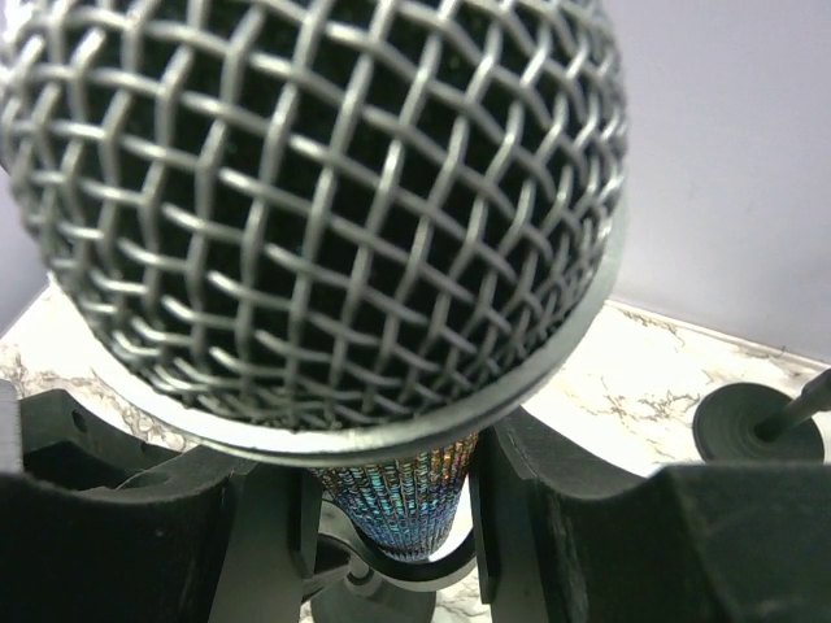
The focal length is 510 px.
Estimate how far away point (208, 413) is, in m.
0.062
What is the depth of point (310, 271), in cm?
5.2
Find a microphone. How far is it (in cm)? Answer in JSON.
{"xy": [330, 217], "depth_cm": 5.0}
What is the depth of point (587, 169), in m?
0.059
